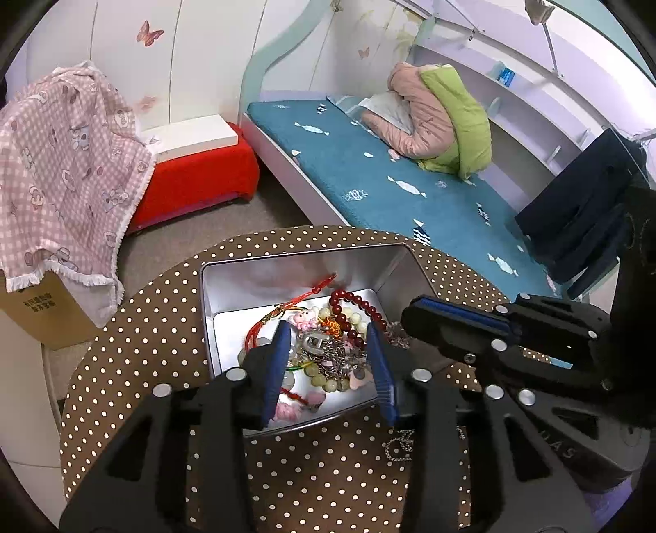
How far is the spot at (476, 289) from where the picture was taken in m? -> 0.277 m
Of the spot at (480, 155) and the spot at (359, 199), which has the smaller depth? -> The spot at (359, 199)
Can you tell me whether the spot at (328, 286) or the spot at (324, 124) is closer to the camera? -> The spot at (328, 286)
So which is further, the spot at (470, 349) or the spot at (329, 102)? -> The spot at (329, 102)
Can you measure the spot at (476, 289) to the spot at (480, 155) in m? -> 1.122 m
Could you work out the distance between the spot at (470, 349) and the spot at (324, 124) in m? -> 1.249 m
